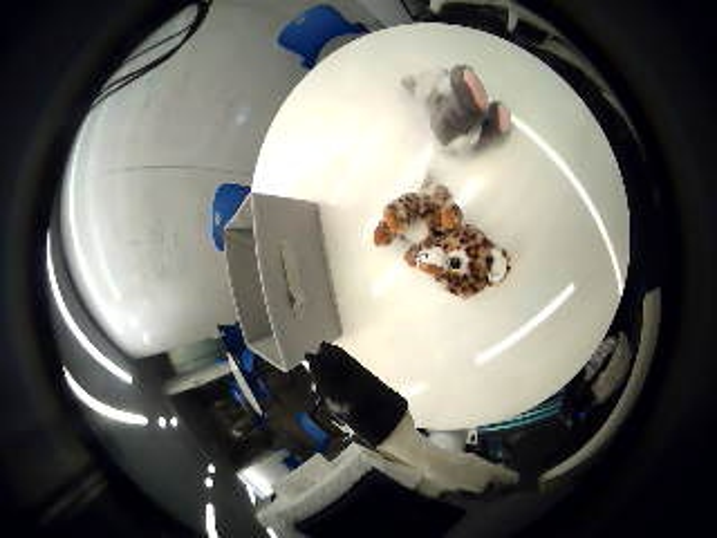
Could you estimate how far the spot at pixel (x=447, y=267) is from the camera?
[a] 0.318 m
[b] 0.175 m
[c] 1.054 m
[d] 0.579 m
b
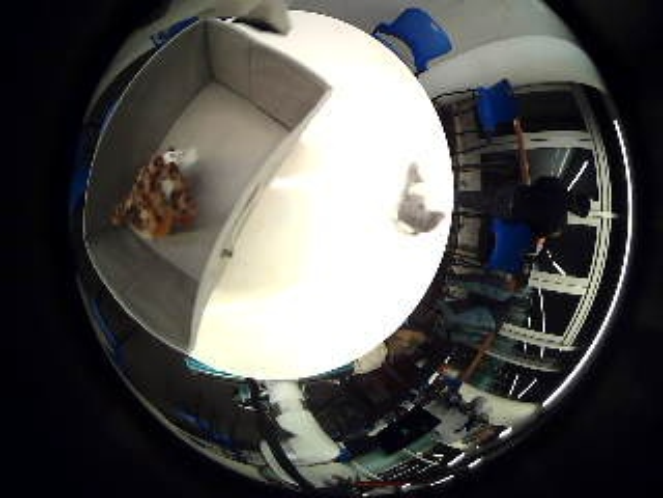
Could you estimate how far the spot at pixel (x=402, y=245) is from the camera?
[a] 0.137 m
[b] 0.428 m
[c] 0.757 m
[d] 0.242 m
b
